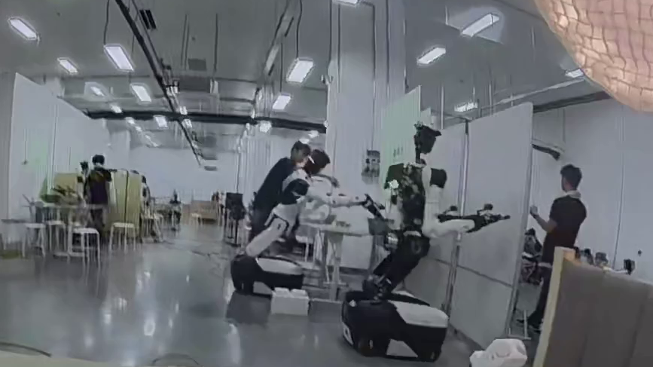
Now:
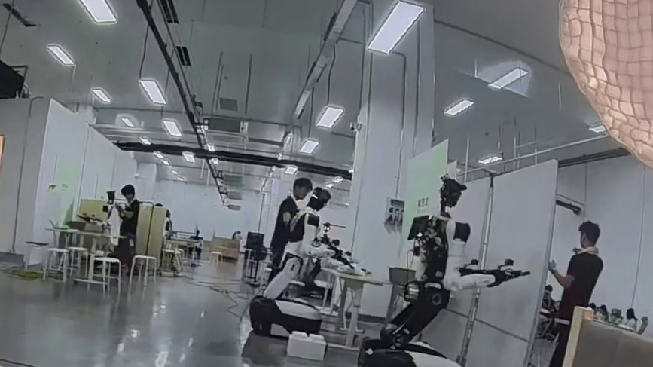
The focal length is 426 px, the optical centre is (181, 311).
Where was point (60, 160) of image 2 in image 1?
[31, 134]
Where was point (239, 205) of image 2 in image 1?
[215, 165]
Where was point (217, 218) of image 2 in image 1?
[194, 181]
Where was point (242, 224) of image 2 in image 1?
[220, 185]
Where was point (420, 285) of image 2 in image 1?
[399, 234]
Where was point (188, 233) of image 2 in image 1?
[166, 198]
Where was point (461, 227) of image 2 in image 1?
[437, 173]
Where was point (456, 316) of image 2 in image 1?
[438, 263]
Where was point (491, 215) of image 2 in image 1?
[468, 161]
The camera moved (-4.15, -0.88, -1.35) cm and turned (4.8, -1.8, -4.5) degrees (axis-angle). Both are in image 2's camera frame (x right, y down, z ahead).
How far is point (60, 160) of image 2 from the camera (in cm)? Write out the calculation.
Match in image 1: (31, 134)
Lens distortion: too large to triangulate
Depth by eye ≈ 697.1 cm
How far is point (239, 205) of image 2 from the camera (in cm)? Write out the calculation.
Match in image 1: (215, 165)
Lens distortion: small
With the camera's turn undone = (215, 165) rotated by (-4.8, 1.8, 4.5) degrees = (237, 207)
Shift in x = 237 - 239 = -2 px, too small to triangulate
Depth by eye ≈ 701.5 cm
